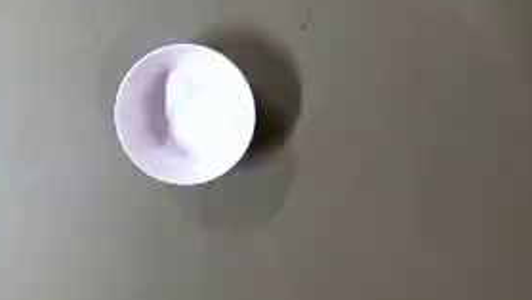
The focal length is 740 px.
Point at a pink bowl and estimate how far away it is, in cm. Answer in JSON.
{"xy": [185, 102], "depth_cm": 66.6}
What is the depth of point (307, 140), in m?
0.666
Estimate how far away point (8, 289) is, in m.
0.681
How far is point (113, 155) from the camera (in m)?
0.672
